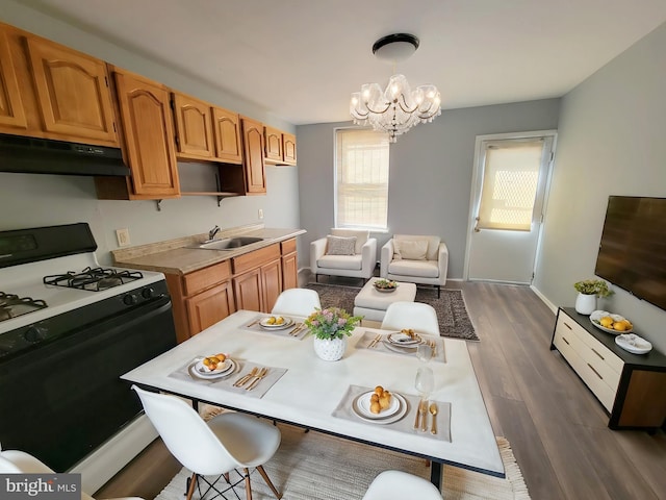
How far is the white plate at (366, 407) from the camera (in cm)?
96.6
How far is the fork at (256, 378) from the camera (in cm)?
114.3
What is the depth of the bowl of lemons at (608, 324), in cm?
201.8
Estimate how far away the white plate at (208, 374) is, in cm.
117.0
